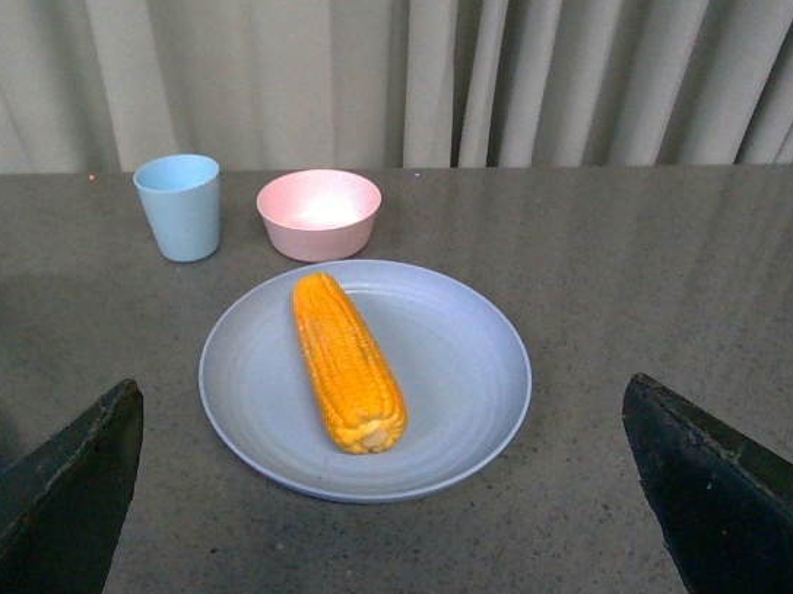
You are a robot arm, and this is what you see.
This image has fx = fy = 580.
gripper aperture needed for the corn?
1.9in.
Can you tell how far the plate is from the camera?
17.2in.
